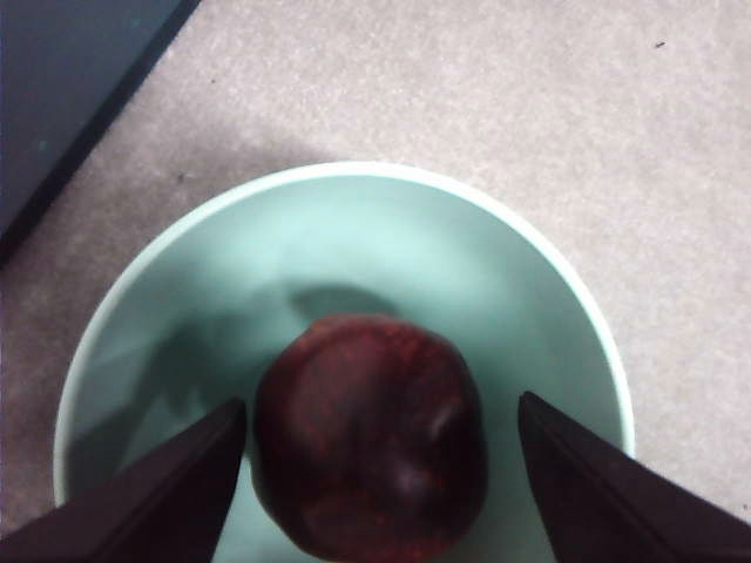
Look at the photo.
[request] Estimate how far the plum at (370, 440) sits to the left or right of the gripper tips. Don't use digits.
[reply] Left: four millimetres.
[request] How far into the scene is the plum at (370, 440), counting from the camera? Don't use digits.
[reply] One hundred six millimetres.
